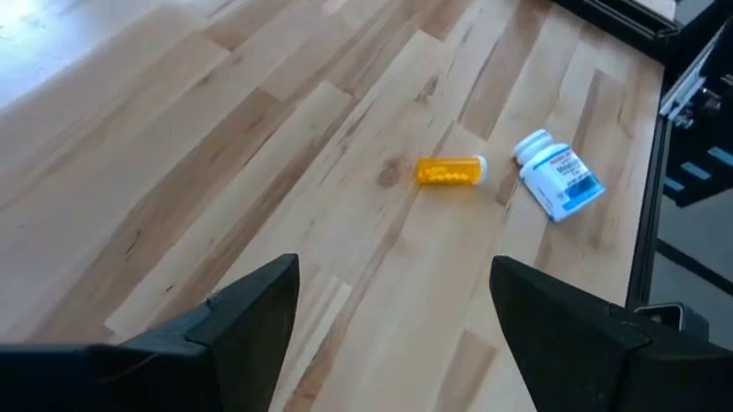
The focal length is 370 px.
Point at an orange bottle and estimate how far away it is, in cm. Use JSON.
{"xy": [450, 172], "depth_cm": 34.3}
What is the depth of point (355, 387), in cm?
26.5
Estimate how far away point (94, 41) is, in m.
0.335
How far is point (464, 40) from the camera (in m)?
0.451
